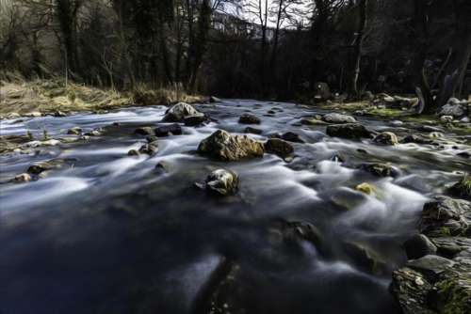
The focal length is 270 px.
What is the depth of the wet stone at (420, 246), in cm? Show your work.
Opposite edges: (405, 253), (436, 246)
Actual size ≈ 19.7 cm
Size in the image = √((436 - 405)² + (253 - 246)²) = 32 px
Distance = focal length · actual size / size in the image = 270 · 19.7 / 32 = 166.2 cm
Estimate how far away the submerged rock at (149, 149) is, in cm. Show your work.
Opposite edges: (139, 149), (157, 149)
Actual size ≈ 27.7 cm
Size in the image = 157 - 139 = 18 px
Distance = focal length · actual size / size in the image = 270 · 27.7 / 18 = 415.5 cm
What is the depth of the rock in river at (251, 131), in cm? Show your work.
Opposite edges: (243, 129), (262, 131)
Actual size ≈ 40.4 cm
Size in the image = √((262 - 243)² + (131 - 129)²) = 19 px
Distance = focal length · actual size / size in the image = 270 · 40.4 / 19 = 574.1 cm
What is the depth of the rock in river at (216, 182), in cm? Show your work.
Opposite edges: (194, 183), (238, 191)
Actual size ≈ 42.2 cm
Size in the image = √((238 - 194)² + (191 - 183)²) = 45 px
Distance = focal length · actual size / size in the image = 270 · 42.2 / 45 = 253.2 cm
